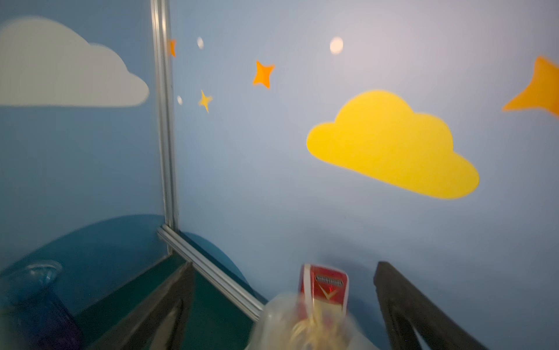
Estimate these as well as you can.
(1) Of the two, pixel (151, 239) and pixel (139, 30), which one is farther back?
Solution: Pixel (151, 239) is farther.
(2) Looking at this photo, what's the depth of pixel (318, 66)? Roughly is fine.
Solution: I'd estimate 343 millimetres.
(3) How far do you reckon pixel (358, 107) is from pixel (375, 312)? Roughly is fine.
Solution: Best guess: 366 millimetres.
